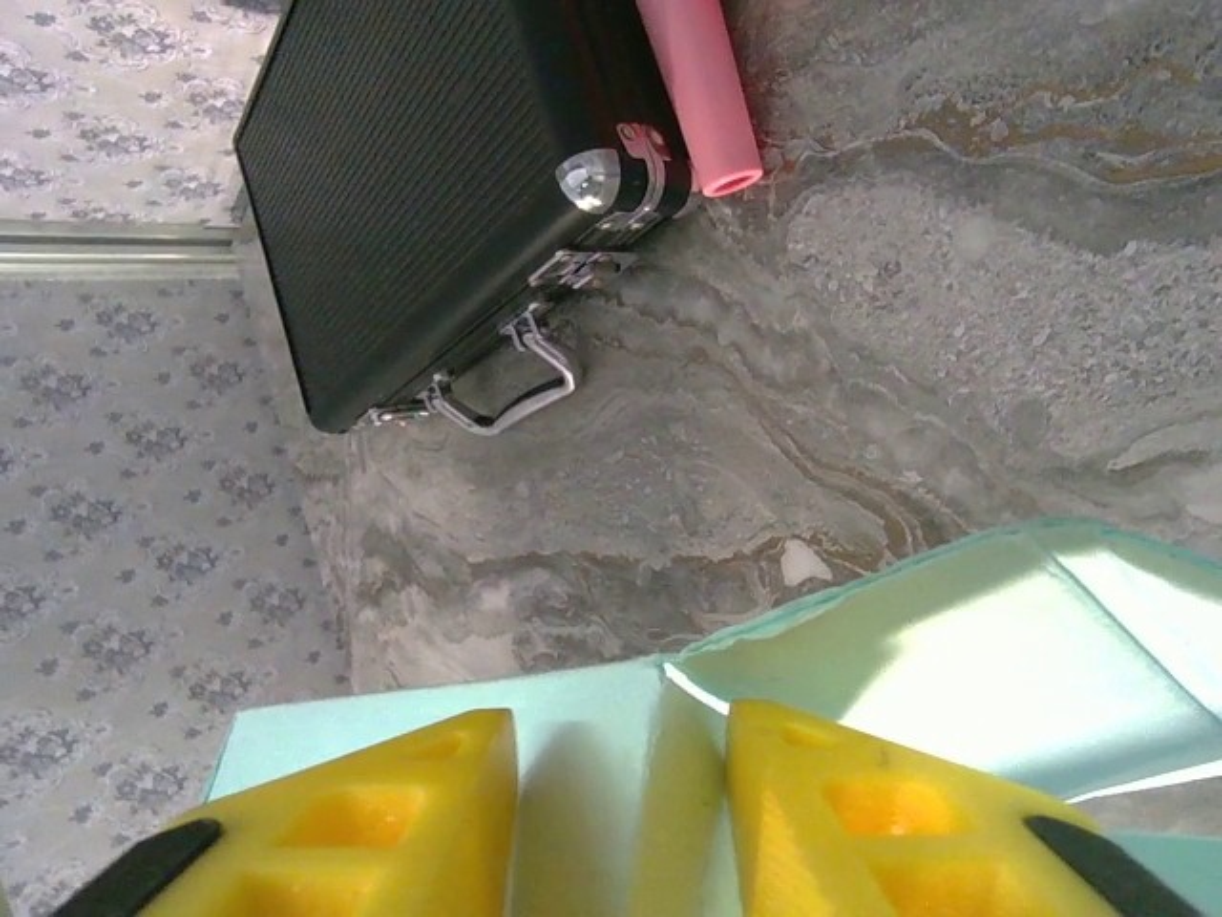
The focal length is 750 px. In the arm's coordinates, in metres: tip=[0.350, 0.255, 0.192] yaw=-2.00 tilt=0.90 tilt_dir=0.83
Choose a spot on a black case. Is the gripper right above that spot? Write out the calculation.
Black case: pixel (461, 163)
Spot straight below the gripper: (622, 741)
Error right in the picture: about -0.207 m
Error up in the picture: about 0.111 m
Picture right, in the arm's axes = (cos(yaw), sin(yaw)) = (cos(-2.00), sin(-2.00)) = (-0.416, -0.909)
Picture up, in the arm's axes = (-sin(yaw), cos(yaw)) = (0.909, -0.416)
Move = error right * picture right + error up * picture up = -0.207 * (-0.416, -0.909) + 0.111 * (0.909, -0.416) = (0.187, 0.142) m
Target = tip + move = (0.350, 0.255) + (0.187, 0.142) = (0.537, 0.397) m
Length of the move = sqrt(0.187^2 + 0.142^2) = 0.235 m
Lined up (within 0.02 m)? 0.235 >= 0.02, so no
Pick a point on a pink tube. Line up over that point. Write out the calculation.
Pink tube: pixel (690, 37)
Spot straight below the gripper: (622, 741)
Error right in the picture: about -0.126 m, ignoring height (the point only appears right of the landing spot because of the viewpoint)
Error up in the picture: about 0.143 m
Picture right, in the arm's axes = (cos(yaw), sin(yaw)) = (cos(-2.00), sin(-2.00)) = (-0.416, -0.909)
Picture up, in the arm's axes = (-sin(yaw), cos(yaw)) = (0.909, -0.416)
Move = error right * picture right + error up * picture up = -0.126 * (-0.416, -0.909) + 0.143 * (0.909, -0.416) = (0.182, 0.055) m
Target = tip + move = (0.350, 0.255) + (0.182, 0.055) = (0.532, 0.310) m
Length of the move = sqrt(0.182^2 + 0.055^2) = 0.190 m
Lined up before moving (within 0.02 m)? 0.190 >= 0.02, so no
